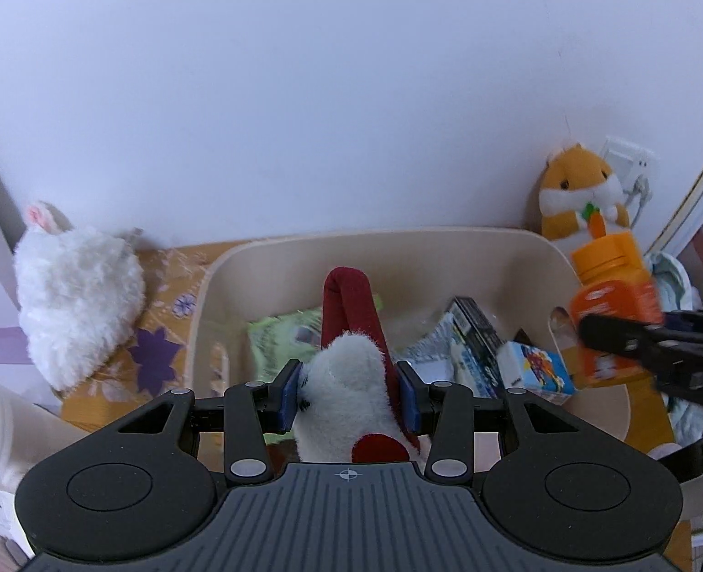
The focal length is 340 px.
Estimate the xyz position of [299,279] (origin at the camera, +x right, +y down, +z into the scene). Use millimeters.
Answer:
(-40, -5, 260)

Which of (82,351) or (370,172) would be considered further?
(370,172)

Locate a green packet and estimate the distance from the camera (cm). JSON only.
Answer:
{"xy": [282, 330], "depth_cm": 26.8}

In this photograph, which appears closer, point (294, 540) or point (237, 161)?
point (294, 540)

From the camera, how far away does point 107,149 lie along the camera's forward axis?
217 mm

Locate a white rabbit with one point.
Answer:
(76, 290)

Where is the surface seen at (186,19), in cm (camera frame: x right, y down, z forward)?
(-12.4, -20.1, 17.3)

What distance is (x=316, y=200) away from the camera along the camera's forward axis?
1.178 feet

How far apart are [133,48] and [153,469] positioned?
0.908 ft

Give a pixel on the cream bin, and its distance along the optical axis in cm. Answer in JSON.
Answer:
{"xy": [396, 249], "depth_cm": 25.5}

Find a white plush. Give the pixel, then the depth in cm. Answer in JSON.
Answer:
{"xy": [345, 389], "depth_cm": 11.7}

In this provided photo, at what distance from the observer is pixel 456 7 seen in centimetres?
21.0

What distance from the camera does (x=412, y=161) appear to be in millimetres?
346

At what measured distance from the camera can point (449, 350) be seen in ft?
0.935

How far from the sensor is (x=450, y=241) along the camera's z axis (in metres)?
0.254

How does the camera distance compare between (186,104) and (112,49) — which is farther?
(186,104)

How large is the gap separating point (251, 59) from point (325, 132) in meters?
0.104

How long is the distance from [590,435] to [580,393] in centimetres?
24.3

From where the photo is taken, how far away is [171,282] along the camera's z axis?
0.358m

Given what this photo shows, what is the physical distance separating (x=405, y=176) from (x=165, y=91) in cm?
25.9

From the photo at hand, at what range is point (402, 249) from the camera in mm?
257
